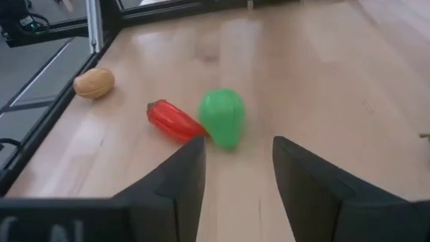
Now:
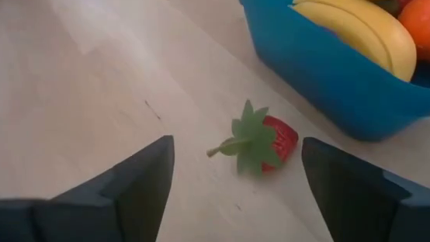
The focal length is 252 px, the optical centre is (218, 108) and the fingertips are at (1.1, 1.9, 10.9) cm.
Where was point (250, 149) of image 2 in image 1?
out of view
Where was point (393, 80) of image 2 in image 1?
out of view
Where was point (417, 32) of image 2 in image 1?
out of view
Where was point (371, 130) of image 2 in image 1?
out of view
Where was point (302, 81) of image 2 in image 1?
out of view
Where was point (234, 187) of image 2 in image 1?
[422, 171]
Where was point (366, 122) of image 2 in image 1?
out of view
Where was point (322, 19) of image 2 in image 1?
out of view
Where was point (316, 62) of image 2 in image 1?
out of view
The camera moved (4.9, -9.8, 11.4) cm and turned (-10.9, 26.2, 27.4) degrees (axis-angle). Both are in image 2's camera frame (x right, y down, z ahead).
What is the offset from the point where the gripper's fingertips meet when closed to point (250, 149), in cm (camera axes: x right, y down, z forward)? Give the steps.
In image 1: out of view, so can't triangulate
Estimated depth ≈ 13.6 cm
Right of the camera = (x - centre x) · depth / focal length = (250 - 218) · 13.6 / 252 = 1.7 cm
Down from the camera = (y - centre y) · depth / focal length = (149 - 108) · 13.6 / 252 = 2.2 cm
Offset = (right, down, depth) - fingertips = (1.7, 2.2, 13.6) - (1.1, 1.9, 10.9) = (0.6, 0.3, 2.7) cm
Would the fingertips close on that exact spot? no
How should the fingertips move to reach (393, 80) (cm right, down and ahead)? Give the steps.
In image 1: out of view, so can't triangulate
Estimated depth ≈ 9.7 cm
Right of the camera = (x - centre x) · depth / focal length = (393 - 218) · 9.7 / 252 = 6.7 cm
Down from the camera = (y - centre y) · depth / focal length = (80 - 108) · 9.7 / 252 = -1.1 cm
Offset = (right, down, depth) - fingertips = (6.7, -1.1, 9.7) - (1.1, 1.9, 10.9) = (5.6, -3.0, -1.2) cm
Would the fingertips close on that exact spot? no
